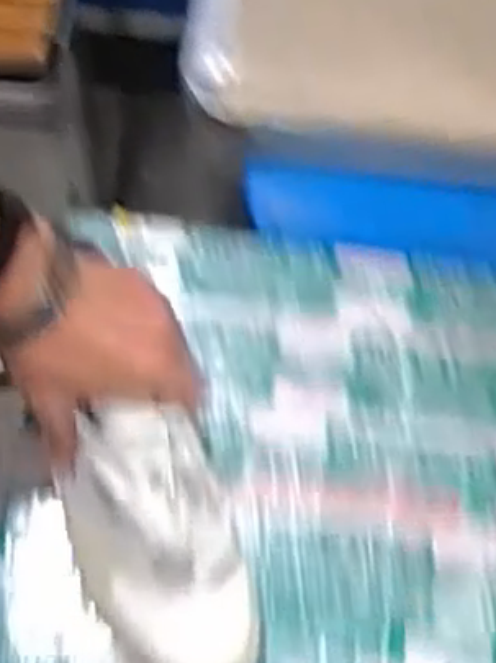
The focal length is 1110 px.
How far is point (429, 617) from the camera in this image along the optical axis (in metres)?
0.709

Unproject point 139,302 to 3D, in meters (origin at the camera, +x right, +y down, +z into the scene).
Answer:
(-0.060, -0.016, 0.614)

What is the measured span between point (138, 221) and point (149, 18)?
2.381 feet

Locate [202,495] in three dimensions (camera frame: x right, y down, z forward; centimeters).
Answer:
(-2.6, 9.0, 63.4)

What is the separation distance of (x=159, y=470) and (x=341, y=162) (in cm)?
28.1

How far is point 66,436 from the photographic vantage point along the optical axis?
24.89 inches

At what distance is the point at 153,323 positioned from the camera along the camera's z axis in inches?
24.28

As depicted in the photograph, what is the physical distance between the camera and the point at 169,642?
0.639 metres

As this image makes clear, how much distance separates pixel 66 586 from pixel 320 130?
0.585 meters

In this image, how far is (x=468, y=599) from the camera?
2.350 ft

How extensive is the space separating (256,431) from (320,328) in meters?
0.085

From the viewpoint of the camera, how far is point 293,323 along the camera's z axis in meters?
0.772

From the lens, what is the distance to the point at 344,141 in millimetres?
783

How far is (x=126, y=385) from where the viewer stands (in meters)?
0.613

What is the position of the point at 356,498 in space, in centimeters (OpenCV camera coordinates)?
(6.7, 10.4, 73.7)

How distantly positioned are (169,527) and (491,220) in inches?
13.11

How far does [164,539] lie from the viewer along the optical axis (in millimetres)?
624

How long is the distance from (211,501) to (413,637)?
16.1 centimetres
